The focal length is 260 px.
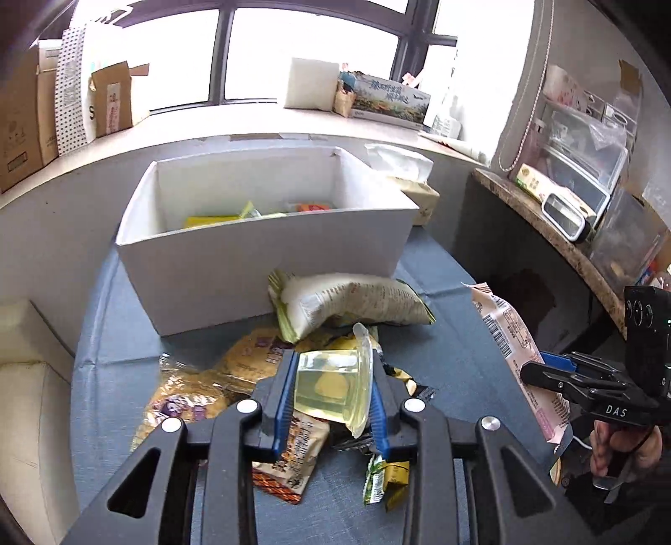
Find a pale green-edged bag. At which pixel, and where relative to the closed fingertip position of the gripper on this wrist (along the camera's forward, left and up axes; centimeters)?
[347, 302], offset (9.1, -1.5, 2.5)

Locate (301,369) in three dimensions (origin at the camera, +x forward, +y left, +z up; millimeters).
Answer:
(112, 13, -35)

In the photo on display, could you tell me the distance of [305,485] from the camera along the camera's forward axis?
0.527 feet

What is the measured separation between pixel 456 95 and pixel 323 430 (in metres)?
0.926

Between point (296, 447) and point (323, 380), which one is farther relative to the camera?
point (296, 447)

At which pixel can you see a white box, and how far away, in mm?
(268, 235), 201 mm

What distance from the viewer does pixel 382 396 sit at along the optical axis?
0.275 feet

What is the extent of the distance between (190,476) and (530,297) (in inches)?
56.12

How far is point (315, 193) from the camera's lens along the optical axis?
410 mm

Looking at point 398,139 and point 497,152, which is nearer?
point 398,139

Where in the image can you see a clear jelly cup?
[331,382]

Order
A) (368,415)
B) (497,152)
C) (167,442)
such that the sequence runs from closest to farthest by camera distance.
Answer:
(167,442) < (368,415) < (497,152)

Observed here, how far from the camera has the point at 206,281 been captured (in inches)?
8.11

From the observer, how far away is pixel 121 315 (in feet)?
0.750

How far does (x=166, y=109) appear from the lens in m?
0.587

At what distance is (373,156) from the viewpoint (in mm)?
395

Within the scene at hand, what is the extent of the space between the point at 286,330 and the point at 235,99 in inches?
36.82

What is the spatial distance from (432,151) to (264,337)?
1.812ft

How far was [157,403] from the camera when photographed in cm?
16.5

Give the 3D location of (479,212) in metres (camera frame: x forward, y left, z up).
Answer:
(0.723, -0.494, 0.260)

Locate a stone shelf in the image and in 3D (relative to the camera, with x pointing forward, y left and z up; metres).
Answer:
[545, 221], at (0.419, -0.488, 0.156)
